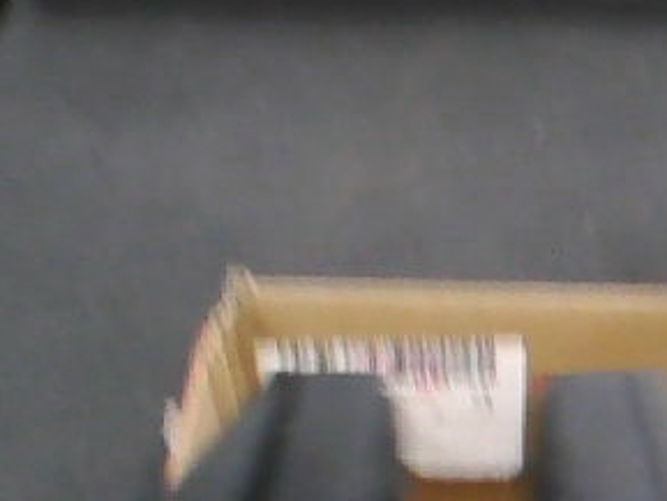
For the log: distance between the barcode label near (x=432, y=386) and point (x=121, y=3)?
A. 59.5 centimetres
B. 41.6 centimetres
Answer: A
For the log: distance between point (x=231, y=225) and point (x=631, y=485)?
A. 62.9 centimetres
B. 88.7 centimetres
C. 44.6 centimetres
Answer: A
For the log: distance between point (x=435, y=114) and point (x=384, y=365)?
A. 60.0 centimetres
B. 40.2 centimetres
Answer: B
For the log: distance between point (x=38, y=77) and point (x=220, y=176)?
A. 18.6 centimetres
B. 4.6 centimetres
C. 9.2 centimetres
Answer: A
